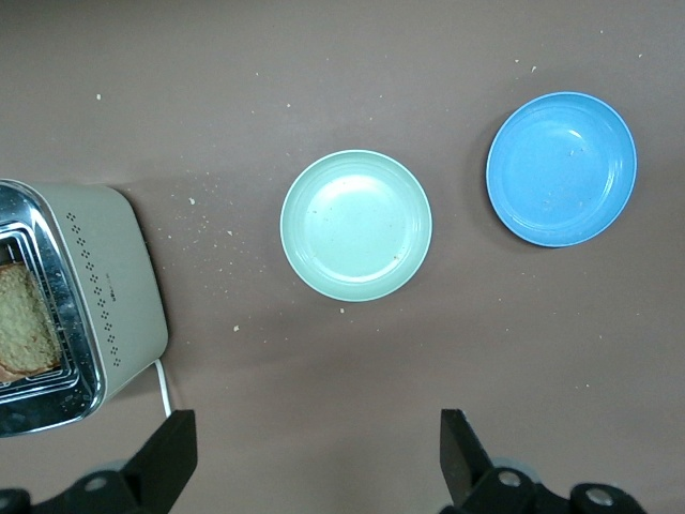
Prompt: What left/right and up/down correction puts the toaster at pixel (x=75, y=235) dead ahead of the jaws? Answer in a sentence.
Response: In the wrist camera view, aligning the jaws with the toaster takes a move of 262 mm left and 67 mm up.

Prompt: Is the bread slice left or right of the gripper, and by how much? Answer in a sentence.
Response: Centering the tool tip on the bread slice calls for a sideways translation of 289 mm left.

Prompt: How far forward must the end effector still travel before its fingertips come level with the bread slice? Answer in a sentence.
Response: Along where the gripper points, the separation between its tips and the bread slice is 221 mm.

